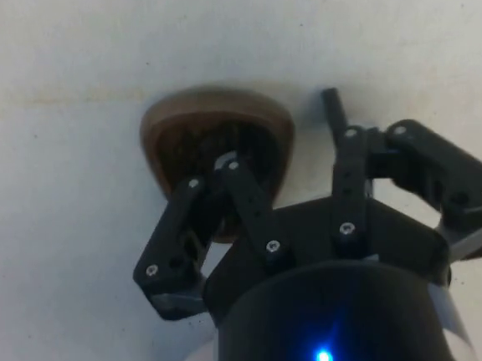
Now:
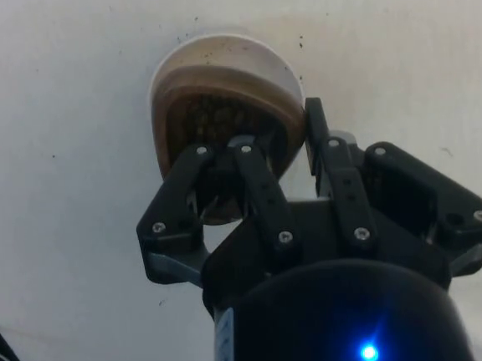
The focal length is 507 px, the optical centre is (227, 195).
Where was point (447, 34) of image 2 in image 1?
[480, 345]
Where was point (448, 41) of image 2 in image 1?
[480, 350]
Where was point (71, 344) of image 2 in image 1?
out of view
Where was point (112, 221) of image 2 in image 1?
out of view
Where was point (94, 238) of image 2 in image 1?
out of view
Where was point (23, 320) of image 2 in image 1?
out of view
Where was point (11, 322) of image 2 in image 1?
out of view
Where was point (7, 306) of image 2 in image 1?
out of view
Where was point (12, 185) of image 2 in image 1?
out of view
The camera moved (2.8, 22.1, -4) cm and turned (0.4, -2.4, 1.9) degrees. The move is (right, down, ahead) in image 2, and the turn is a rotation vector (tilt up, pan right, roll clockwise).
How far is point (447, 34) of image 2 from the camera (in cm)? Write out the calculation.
Match in image 1: (480, 345)
Lens distortion: small
With the camera's turn undone = (480, 345) rotated by (-0.4, 2.4, -1.9) degrees = (513, 343)
Parallax in y = 343 − 34 = 309 px
Pixels from centre = 343 − 195 = 148 px
Depth = (focal length × move down − pixels from centre × move ahead) / parallax = (507 × 22.1 − 148 × (-4)) / 309 = (11204.7 − (-592)) / 309 = 11796.7 / 309 = 38.2 cm
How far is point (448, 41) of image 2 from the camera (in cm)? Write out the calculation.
Match in image 1: (480, 350)
Lens distortion: small
With the camera's turn undone = (480, 350) rotated by (-0.4, 2.4, -1.9) degrees = (513, 348)
Parallax in y = 348 − 41 = 307 px
Pixels from centre = 348 − 195 = 153 px
Depth = (focal length × move down − pixels from centre × move ahead) / parallax = (507 × 22.1 − 153 × (-4)) / 307 = (11204.7 − (-612)) / 307 = 11816.7 / 307 = 38.5 cm
